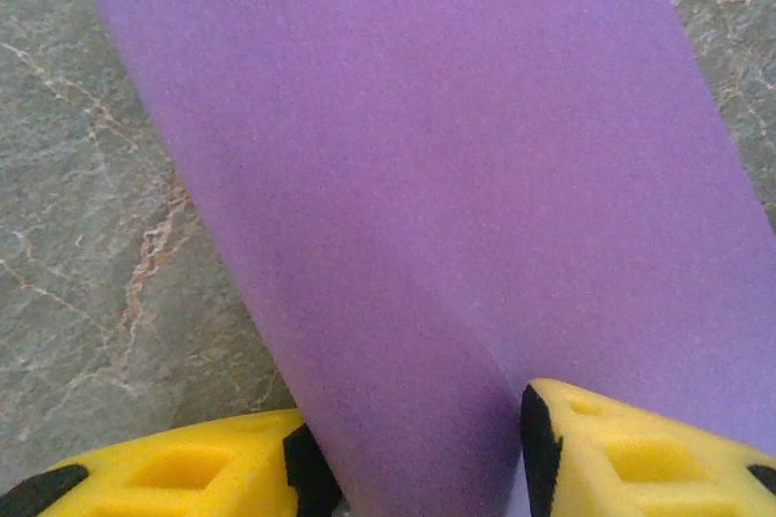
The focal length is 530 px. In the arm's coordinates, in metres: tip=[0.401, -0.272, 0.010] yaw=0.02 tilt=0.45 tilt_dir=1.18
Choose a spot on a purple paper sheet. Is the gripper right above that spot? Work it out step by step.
Purple paper sheet: at (443, 129)
Spot straight below the gripper: (411, 408)
Error right in the picture: about 0.005 m
Error up in the picture: about 0.049 m
Picture right, in the arm's axes = (cos(yaw), sin(yaw)) = (cos(0.02), sin(0.02)) = (1.000, 0.020)
Picture up, in the arm's axes = (-sin(yaw), cos(yaw)) = (-0.020, 1.000)
Move = error right * picture right + error up * picture up = 0.005 * (1.000, 0.020) + 0.049 * (-0.020, 1.000) = (0.004, 0.049) m
Goal = tip + move = (0.401, -0.272) + (0.004, 0.049) = (0.405, -0.223) m
Distance to move = sqrt(0.004^2 + 0.049^2) = 0.049 m
Lined up (within 0.02 m)? 0.049 >= 0.02, so no
